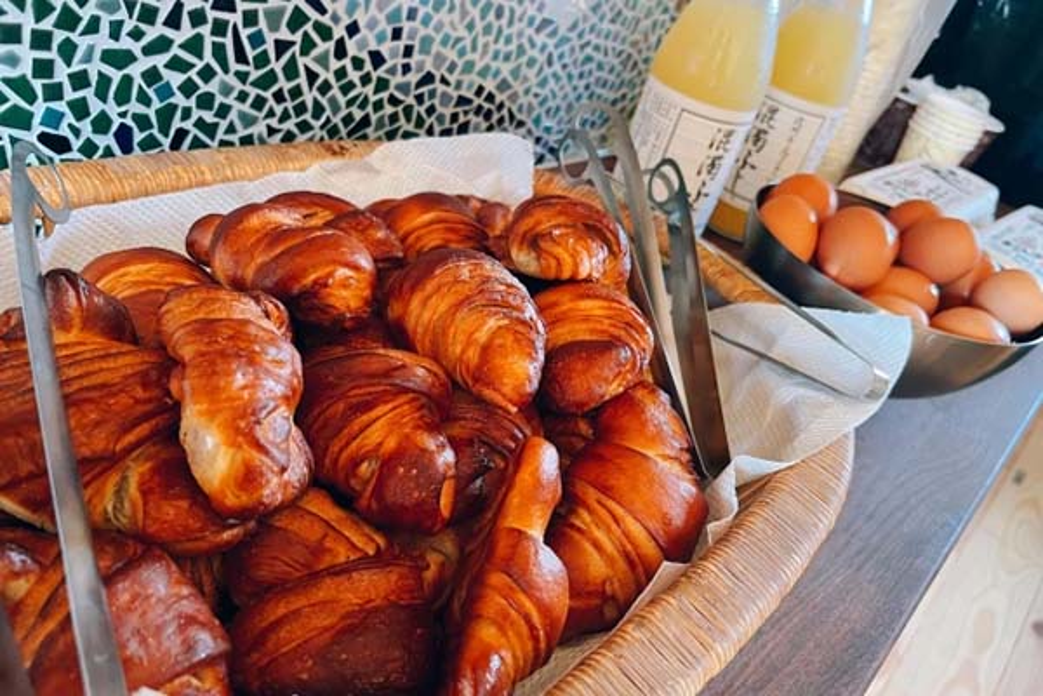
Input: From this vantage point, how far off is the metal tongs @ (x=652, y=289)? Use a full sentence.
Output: The image puts the metal tongs @ (x=652, y=289) at a depth of 23.1 inches.
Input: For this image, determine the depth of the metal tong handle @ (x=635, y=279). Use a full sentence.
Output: Looking through the camera, the metal tong handle @ (x=635, y=279) is about 22.6 inches away.
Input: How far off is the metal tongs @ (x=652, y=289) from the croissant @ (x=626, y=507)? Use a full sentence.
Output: Measured point to point, the croissant @ (x=626, y=507) and the metal tongs @ (x=652, y=289) are 6.2 inches apart.
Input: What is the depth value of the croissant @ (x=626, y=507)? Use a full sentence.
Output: From the viewpoint of this photo, the croissant @ (x=626, y=507) is 18.3 inches away.
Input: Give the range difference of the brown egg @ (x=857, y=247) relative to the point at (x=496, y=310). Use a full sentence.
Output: The brown egg @ (x=857, y=247) is farther from the camera than the point at (x=496, y=310) by 9.4 inches.
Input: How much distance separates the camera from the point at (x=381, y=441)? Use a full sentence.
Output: The z-distance from the camera to the point at (x=381, y=441) is 17.1 inches.
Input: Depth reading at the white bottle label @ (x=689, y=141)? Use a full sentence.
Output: From the lens, the white bottle label @ (x=689, y=141) is about 29.3 inches away.
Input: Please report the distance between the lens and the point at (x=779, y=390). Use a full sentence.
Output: The range from the camera to the point at (x=779, y=390) is 23.6 inches.
